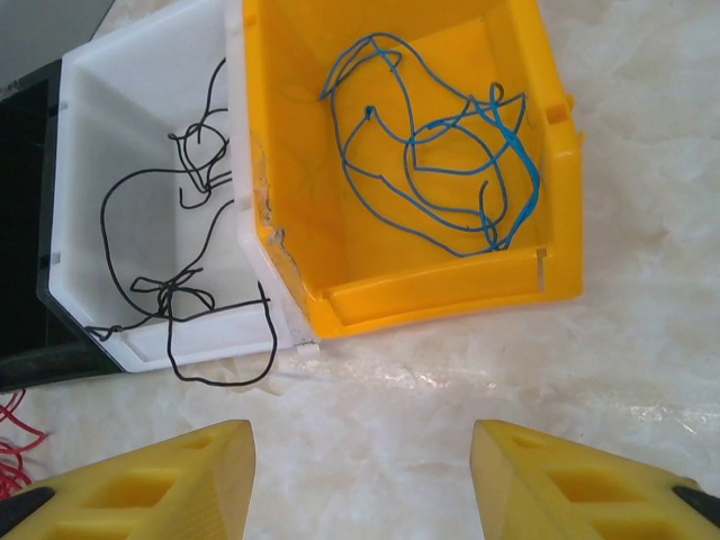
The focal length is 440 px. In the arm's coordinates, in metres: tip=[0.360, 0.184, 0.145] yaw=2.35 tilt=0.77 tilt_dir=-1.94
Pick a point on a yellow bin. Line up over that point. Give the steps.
Yellow bin: at (450, 287)
Where the gripper would land: (463, 407)
Gap right in the image ≈ 0.004 m
Gap up in the image ≈ 0.051 m
Image right, in the arm's axes = (cos(yaw), sin(yaw)) = (cos(2.35), sin(2.35)) = (-0.703, 0.711)
Image up, in the arm's axes = (-sin(yaw), cos(yaw)) = (-0.711, -0.703)
Move = gap right × image right + gap up × image up = 0.004 × (-0.703, 0.711) + 0.051 × (-0.711, -0.703) = (-0.039, -0.033) m
New position = tip + move = (0.360, 0.184) + (-0.039, -0.033) = (0.321, 0.151) m
Distance to move = √((-0.039)² + (-0.033)²) = 0.051 m
Lined up before the move (within 0.02 m)? 0.051 ≥ 0.02, so no
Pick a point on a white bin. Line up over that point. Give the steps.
White bin: at (135, 113)
Where the gripper would land: (463, 407)
Gap right in the image ≈ -0.188 m
Gap up in the image ≈ 0.178 m
Image right, in the arm's axes = (cos(yaw), sin(yaw)) = (cos(2.35), sin(2.35)) = (-0.703, 0.711)
Image up, in the arm's axes = (-sin(yaw), cos(yaw)) = (-0.711, -0.703)
Move = gap right × image right + gap up × image up = -0.188 × (-0.703, 0.711) + 0.178 × (-0.711, -0.703) = (0.006, -0.259) m
New position = tip + move = (0.360, 0.184) + (0.006, -0.259) = (0.366, -0.075) m
Distance to move = √(0.006² + (-0.259)²) = 0.259 m
Lined up before the move (within 0.02 m)? 0.259 ≥ 0.02, so no
